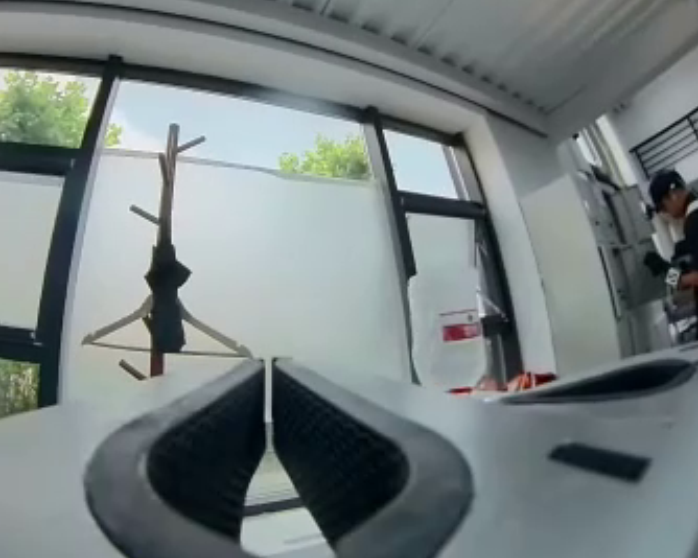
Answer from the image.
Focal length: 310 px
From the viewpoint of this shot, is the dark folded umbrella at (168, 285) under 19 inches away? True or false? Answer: false
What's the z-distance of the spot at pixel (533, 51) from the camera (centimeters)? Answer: 192.2
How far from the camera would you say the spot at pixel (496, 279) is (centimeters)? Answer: 227.6
